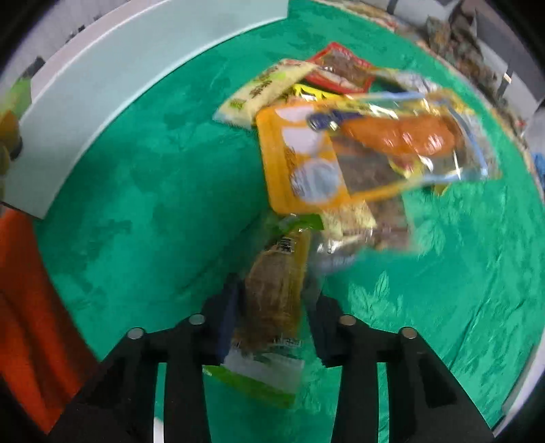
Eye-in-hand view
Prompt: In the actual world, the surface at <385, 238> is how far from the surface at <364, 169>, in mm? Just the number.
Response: 45

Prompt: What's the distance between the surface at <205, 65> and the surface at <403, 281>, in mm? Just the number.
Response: 276

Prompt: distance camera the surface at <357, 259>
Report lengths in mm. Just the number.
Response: 125

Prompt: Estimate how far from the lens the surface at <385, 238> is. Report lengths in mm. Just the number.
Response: 115

